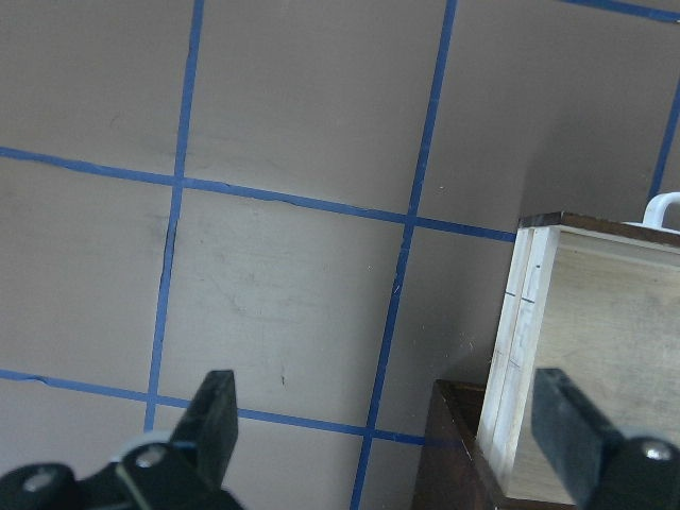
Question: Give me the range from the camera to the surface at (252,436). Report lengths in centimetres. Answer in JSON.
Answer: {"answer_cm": 54.4}

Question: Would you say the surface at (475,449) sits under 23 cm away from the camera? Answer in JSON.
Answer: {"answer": false}

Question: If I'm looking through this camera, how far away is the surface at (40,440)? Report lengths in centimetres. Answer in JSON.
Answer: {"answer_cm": 54.3}

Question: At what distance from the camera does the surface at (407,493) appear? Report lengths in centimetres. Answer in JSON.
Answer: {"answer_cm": 55.5}

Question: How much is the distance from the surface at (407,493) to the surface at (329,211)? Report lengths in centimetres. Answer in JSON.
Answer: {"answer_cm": 32.6}

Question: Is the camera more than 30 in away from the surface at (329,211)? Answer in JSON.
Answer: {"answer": false}

